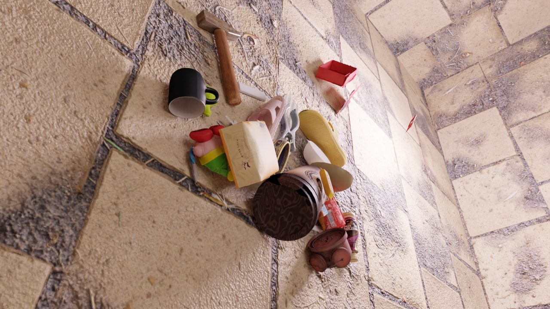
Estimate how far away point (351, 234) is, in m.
1.291
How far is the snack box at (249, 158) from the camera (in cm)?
97.8
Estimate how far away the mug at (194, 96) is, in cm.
95.2
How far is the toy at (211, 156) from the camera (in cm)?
93.2
